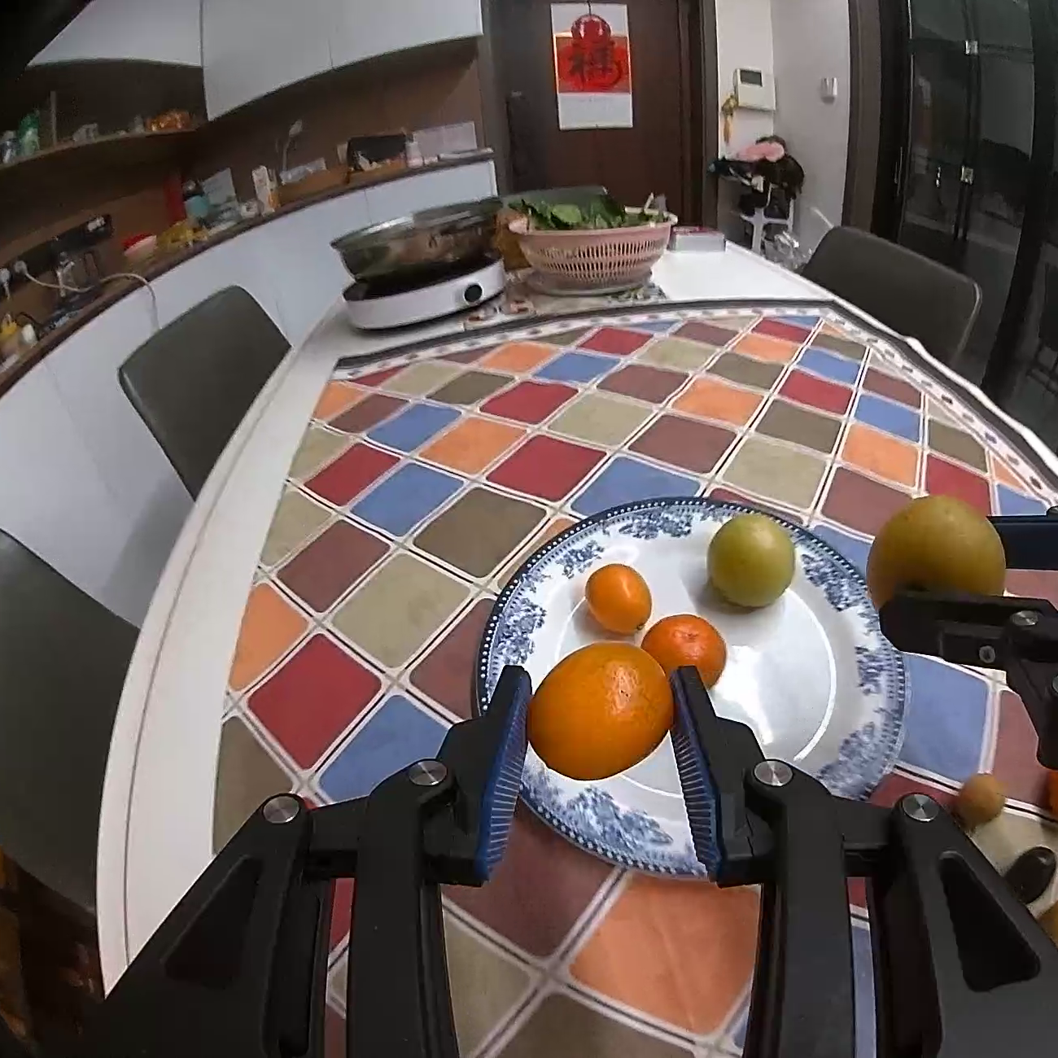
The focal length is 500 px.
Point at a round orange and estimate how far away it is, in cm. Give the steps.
Pixel: (679, 640)
Opposite edges: (660, 621), (718, 678)
Size in pixels = sqrt((718 - 660)^2 + (678 - 621)^2) = 81 px
Actual size: about 3.7 cm
Distance = focal length * actual size / size in pixels = 500 * 3.7 / 81 = 22.8 cm
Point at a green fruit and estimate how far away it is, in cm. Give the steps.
Pixel: (751, 553)
Opposite edges: (751, 514), (751, 607)
Size in pixels = 607 - 514 = 93 px
Actual size: about 4.8 cm
Distance = focal length * actual size / size in pixels = 500 * 4.8 / 93 = 25.8 cm
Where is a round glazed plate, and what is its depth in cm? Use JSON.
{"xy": [815, 677], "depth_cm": 23.2}
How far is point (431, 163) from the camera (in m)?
1.321
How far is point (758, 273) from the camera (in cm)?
75.6
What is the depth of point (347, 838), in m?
0.063
